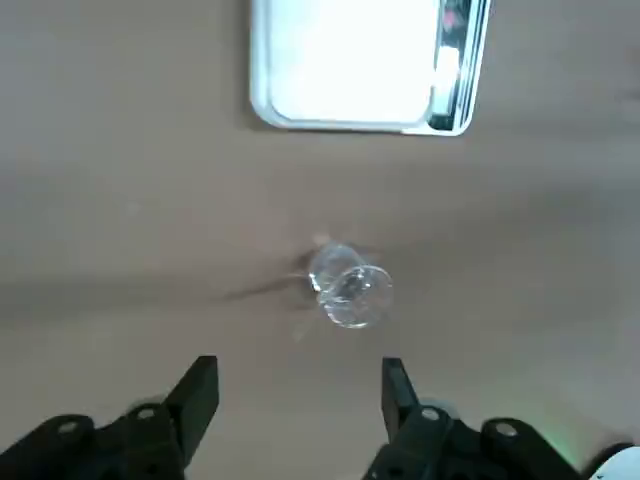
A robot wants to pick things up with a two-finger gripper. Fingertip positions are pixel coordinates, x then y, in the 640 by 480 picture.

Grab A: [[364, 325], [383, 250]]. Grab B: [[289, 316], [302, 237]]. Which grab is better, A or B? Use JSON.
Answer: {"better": "A", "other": "misses"}

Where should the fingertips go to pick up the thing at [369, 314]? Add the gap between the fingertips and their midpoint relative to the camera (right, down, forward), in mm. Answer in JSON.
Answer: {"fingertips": [[366, 327], [371, 246]], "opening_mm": 85, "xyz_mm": [45, 41, 375]}

